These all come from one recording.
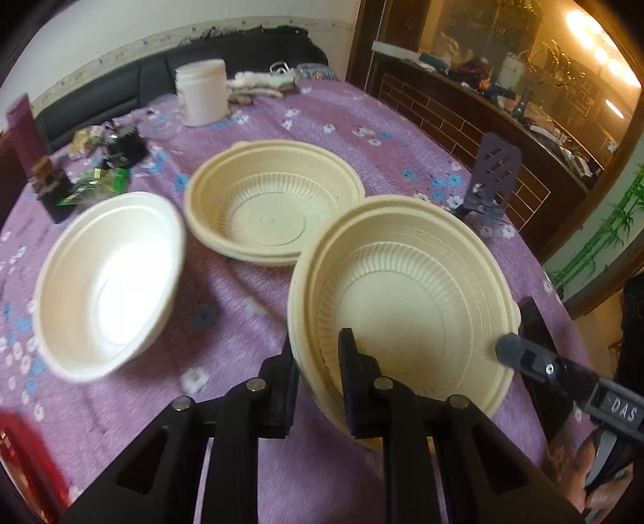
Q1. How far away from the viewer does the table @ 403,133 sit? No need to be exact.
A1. The depth is 35 cm.

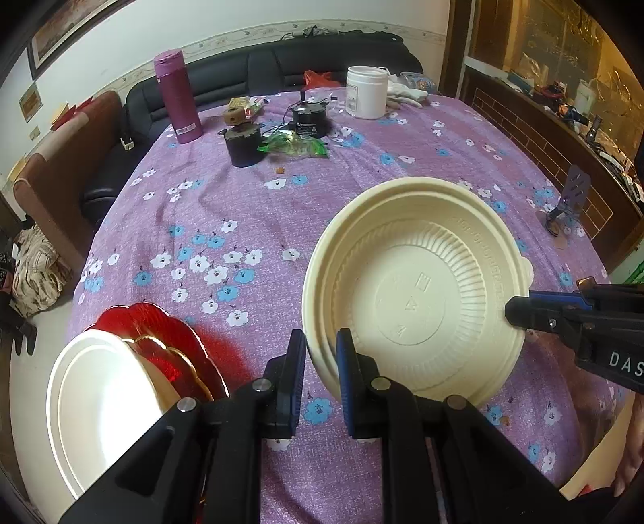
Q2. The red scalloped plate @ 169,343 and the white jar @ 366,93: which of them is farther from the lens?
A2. The white jar is the farther one.

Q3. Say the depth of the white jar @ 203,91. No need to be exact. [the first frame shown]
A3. Roughly 28 cm from the viewpoint.

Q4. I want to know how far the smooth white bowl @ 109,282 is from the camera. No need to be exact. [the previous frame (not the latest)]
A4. Its depth is about 16 cm.

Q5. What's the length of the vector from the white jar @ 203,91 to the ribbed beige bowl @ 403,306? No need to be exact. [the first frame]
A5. Roughly 40 cm in a straight line.

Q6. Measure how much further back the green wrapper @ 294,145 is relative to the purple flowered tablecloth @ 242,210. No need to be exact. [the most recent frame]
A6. The green wrapper @ 294,145 sits 6 cm further back.

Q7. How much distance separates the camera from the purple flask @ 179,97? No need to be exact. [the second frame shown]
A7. 34 cm from the camera.

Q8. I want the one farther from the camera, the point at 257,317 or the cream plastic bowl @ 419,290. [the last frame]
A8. The point at 257,317.

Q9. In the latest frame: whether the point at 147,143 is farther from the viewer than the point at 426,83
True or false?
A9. true

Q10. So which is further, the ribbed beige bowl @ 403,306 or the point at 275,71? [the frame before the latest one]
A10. The more distant is the point at 275,71.

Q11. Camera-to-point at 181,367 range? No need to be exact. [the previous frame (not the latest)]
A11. It's 14 cm away.

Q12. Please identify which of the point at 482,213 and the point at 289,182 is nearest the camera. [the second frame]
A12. It's the point at 482,213.

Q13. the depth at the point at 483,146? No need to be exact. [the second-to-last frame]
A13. It's about 18 cm away.

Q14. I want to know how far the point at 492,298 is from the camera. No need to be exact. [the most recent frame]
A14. I'd estimate 14 cm.

